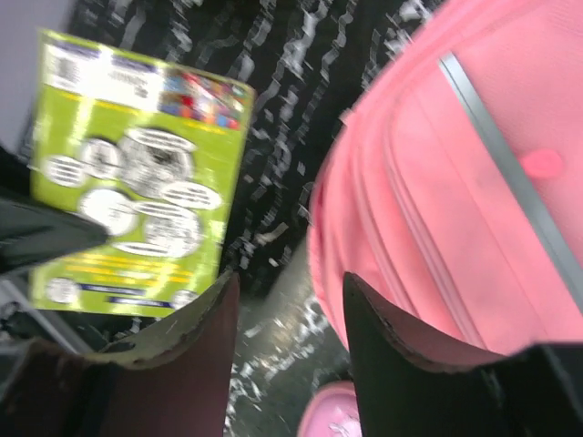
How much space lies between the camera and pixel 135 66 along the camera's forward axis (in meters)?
0.218

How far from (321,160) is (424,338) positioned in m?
0.271

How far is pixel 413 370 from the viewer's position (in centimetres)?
6.6

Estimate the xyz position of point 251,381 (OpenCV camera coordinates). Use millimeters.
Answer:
(-43, 158, 351)

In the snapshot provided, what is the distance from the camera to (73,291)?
26.8 cm

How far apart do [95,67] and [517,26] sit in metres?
0.240

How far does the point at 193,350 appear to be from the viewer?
0.078 m

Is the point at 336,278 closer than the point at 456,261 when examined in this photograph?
No

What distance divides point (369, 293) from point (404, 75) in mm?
154

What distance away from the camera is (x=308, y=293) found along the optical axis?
13.16 inches

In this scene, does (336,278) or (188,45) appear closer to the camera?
(336,278)

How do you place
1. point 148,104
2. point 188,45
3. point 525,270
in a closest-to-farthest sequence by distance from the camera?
point 525,270
point 148,104
point 188,45

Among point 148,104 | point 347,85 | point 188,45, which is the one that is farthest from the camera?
point 188,45

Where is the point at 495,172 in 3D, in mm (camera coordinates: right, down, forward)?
(105, -26, 185)

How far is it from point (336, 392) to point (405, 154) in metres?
0.192

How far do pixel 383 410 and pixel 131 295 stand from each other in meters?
0.243

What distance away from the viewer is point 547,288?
17.2 cm

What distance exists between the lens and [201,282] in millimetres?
287

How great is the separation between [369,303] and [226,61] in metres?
0.365

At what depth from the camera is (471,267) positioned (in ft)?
0.627

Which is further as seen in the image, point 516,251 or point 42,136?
point 42,136

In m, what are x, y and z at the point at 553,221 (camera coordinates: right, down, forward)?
(0.126, 0.000, 0.173)

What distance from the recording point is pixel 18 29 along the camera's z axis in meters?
0.507
